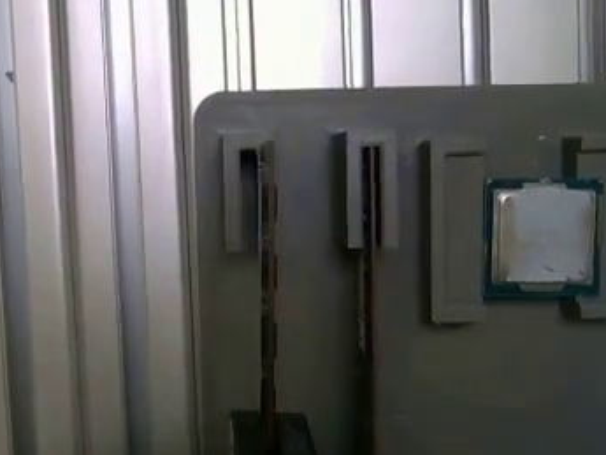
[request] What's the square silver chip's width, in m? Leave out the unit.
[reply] 0.032
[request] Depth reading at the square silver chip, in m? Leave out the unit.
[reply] 0.211
